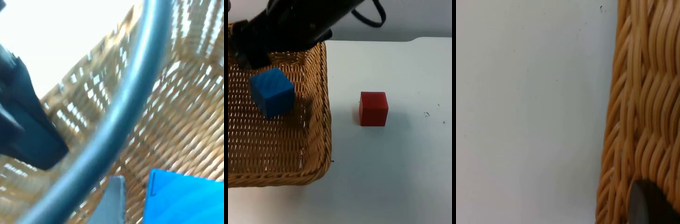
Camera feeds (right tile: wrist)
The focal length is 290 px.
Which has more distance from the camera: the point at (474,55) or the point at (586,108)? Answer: The point at (586,108).
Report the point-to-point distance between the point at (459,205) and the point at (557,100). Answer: 4.5 inches.
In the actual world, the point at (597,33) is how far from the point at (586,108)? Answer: 2.7 inches.
